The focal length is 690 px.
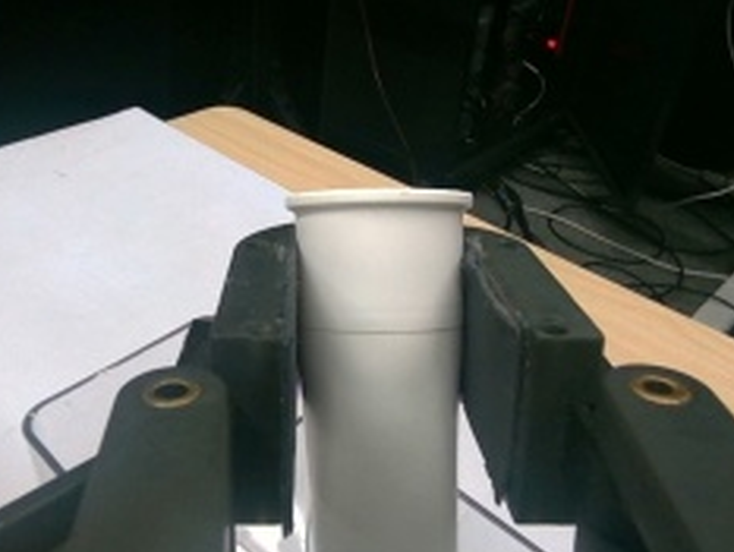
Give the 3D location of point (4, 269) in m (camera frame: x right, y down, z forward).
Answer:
(-0.198, -0.003, 0.359)

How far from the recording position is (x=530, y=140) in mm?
1866

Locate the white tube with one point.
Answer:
(382,389)

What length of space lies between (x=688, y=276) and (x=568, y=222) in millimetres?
291

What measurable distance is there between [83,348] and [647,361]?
0.30m

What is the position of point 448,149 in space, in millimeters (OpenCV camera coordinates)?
(182, -285, 1552)

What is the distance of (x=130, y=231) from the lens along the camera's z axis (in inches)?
15.76

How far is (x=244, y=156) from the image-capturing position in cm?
53.3

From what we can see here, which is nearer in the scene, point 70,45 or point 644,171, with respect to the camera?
point 70,45

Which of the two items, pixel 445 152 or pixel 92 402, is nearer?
pixel 92 402

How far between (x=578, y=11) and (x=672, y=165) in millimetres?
471

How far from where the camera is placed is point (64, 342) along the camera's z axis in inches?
12.60

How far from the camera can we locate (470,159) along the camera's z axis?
1661 mm

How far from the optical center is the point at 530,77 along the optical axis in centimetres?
189.5

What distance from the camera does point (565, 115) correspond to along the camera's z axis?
194.9cm

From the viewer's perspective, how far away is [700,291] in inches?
59.15

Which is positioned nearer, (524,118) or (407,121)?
(407,121)

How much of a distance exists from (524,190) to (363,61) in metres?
0.60
